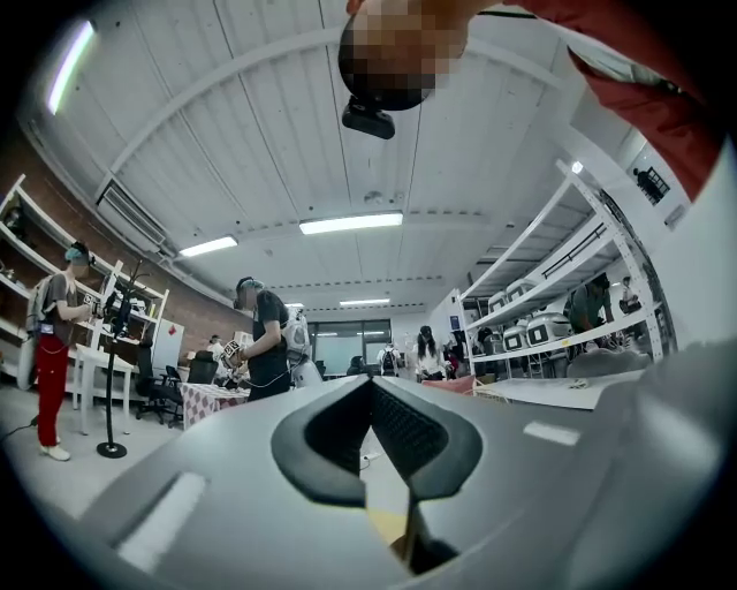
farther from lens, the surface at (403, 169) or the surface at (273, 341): The surface at (403, 169).
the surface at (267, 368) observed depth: 0.93 meters.
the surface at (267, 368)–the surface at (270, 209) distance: 1.97 meters.
